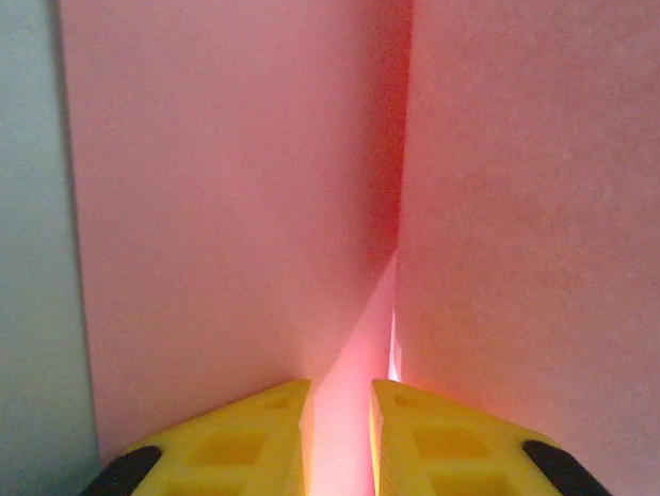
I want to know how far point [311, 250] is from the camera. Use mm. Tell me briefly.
Along the camera's viewing axis, point [311, 250] is 84 mm out.
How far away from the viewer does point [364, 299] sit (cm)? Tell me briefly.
From the viewpoint of this photo, point [364, 299] is 10.2 cm away.
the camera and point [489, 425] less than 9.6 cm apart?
yes
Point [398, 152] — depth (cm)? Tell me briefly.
The camera sees point [398, 152] at a depth of 9.7 cm.
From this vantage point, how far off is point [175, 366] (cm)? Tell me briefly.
The distance between the lens and point [175, 366] is 6.8 cm.
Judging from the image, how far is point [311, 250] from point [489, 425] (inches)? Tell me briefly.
The straight-line distance between point [311, 250] and point [489, 425] is 1.7 in.
